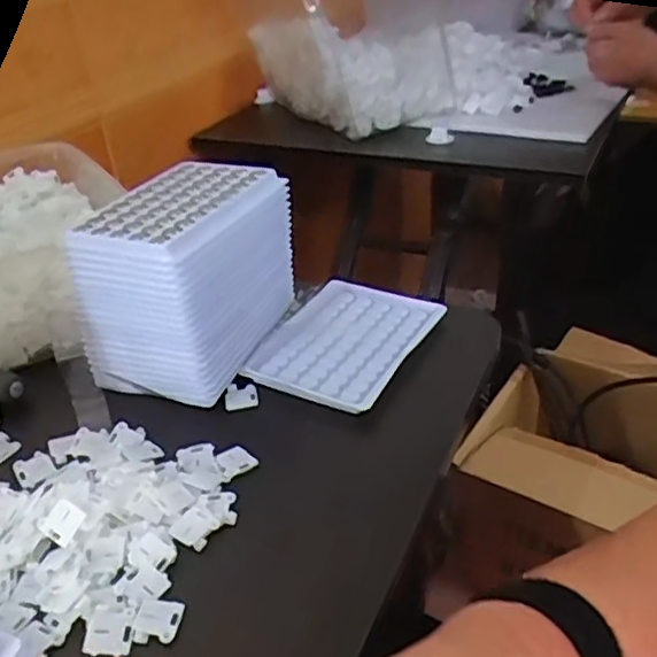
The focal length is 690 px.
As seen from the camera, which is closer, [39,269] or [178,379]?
[178,379]

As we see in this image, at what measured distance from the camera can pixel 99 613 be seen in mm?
319

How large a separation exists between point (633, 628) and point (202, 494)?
219mm

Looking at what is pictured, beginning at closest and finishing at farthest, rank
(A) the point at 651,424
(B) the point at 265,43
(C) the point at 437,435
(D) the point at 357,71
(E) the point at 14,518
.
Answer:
(E) the point at 14,518 < (C) the point at 437,435 < (A) the point at 651,424 < (D) the point at 357,71 < (B) the point at 265,43

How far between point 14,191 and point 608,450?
623mm

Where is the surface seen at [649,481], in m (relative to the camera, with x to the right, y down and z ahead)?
(0.283, 0.135, 0.612)

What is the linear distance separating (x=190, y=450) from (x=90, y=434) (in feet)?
0.215

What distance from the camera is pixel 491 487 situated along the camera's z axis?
0.592 metres

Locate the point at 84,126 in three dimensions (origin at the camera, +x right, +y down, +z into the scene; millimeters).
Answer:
(-276, -228, 783)

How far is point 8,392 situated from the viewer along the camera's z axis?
1.506 ft

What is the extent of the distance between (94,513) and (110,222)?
0.175 meters

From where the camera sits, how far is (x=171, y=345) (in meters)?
0.426

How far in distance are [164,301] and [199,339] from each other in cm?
3.1

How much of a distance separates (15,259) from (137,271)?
0.138m

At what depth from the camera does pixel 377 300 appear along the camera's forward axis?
0.521 meters

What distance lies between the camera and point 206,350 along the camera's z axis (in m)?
0.424

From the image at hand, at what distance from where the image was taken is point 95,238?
0.411 metres

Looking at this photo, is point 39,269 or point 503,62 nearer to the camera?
point 39,269

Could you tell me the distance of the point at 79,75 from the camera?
755 mm

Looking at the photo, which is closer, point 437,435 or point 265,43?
point 437,435

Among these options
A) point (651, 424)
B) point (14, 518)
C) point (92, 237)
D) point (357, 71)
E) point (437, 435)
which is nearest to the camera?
point (14, 518)

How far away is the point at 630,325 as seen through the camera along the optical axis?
2.866ft

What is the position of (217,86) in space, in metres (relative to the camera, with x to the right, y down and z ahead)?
(-0.158, -0.344, 0.986)
